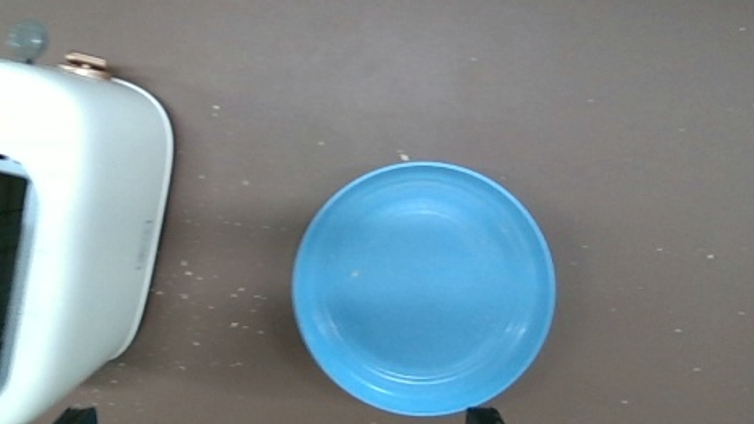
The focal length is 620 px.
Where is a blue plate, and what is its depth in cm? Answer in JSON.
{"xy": [425, 281], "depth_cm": 49.3}
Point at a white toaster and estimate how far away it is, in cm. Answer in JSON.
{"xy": [55, 154], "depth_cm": 34.4}
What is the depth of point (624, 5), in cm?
47.5
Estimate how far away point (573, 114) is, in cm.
48.4
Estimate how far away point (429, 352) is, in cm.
49.7
